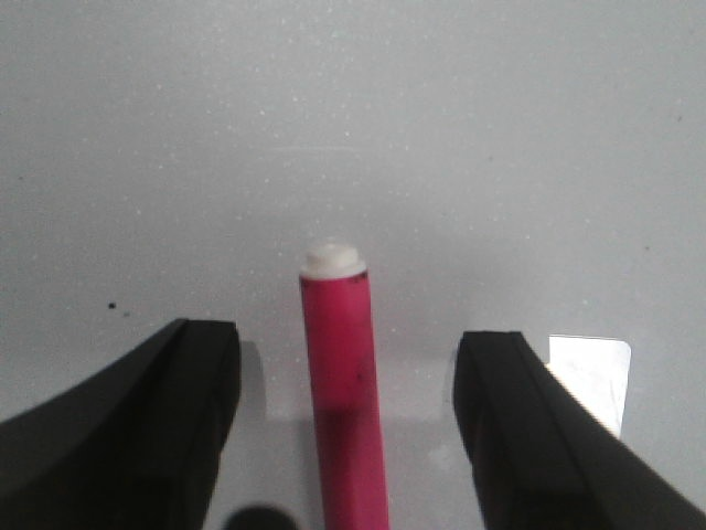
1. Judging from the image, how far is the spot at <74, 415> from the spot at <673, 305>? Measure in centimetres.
13.3 centimetres
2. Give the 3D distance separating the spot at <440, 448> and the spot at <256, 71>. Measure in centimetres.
10.4 centimetres
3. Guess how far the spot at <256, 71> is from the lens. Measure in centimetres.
12.9 centimetres
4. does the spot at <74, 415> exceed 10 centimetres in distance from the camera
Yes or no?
no
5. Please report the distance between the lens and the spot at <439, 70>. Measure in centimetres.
13.0 centimetres
